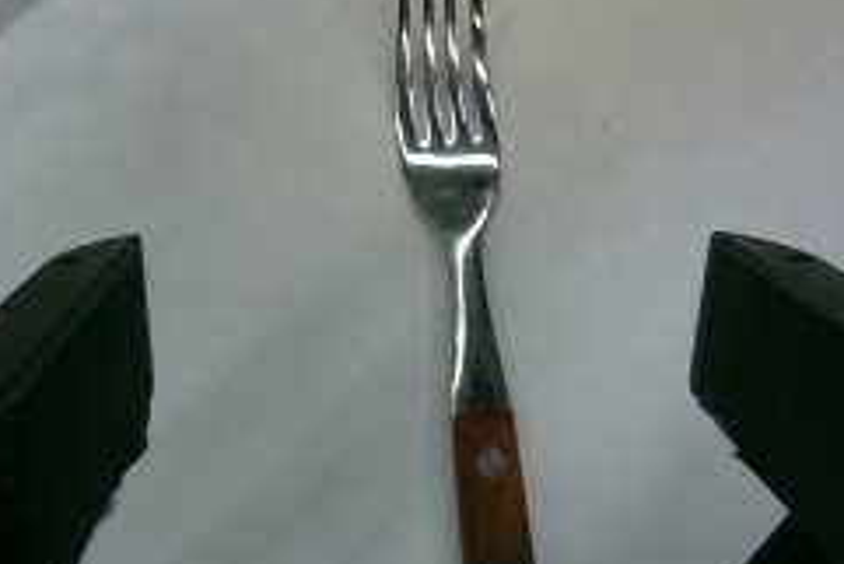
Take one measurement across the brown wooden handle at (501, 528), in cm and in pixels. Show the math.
Actual size: about 1.3 cm
Edge pixels: (464, 531), (527, 526)
Size in the image = sqrt((527 - 464)^2 + (531 - 526)^2) = 63 px
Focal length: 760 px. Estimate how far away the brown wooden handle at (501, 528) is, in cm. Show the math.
Distance = focal length * actual size / size in the image = 760 * 1.3 / 63 = 15.7 cm
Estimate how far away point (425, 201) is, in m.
0.182
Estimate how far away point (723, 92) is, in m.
0.191
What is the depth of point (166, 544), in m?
0.161
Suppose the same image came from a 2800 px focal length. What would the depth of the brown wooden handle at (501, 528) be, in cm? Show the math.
Distance = focal length * actual size / size in the image = 2800 * 1.3 / 63 = 57.8 cm
